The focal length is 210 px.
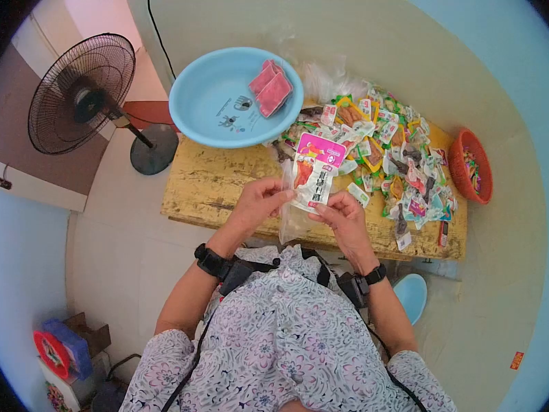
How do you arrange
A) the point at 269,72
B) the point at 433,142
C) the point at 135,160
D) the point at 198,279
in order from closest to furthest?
the point at 198,279 < the point at 269,72 < the point at 433,142 < the point at 135,160

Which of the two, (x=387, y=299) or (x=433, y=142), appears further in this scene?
(x=433, y=142)

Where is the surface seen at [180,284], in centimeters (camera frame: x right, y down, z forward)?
(-15.9, 13.0, 31.2)

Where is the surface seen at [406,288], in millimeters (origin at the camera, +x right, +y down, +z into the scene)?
(801, 503, 1038)

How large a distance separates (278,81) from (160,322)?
2.147 feet

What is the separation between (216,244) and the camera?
0.33m

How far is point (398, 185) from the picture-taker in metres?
0.62

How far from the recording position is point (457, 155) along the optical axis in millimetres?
665

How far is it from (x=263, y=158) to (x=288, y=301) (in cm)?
44.5

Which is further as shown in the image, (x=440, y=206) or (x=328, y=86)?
(x=440, y=206)

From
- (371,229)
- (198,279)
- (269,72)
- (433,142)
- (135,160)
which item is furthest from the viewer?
(135,160)

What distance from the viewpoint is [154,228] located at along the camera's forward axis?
5.278 feet

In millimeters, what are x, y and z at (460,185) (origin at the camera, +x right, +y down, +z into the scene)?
(843, -102, 680)

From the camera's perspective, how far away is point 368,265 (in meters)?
0.34

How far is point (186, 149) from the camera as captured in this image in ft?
1.96

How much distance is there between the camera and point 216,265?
0.33 meters

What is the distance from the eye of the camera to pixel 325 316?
262 mm

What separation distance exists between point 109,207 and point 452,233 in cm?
240.3

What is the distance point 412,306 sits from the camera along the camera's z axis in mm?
995

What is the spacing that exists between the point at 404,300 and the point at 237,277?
1.22m

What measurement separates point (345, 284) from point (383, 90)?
72.9 centimetres

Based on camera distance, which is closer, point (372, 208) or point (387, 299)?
point (387, 299)

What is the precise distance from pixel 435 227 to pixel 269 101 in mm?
788
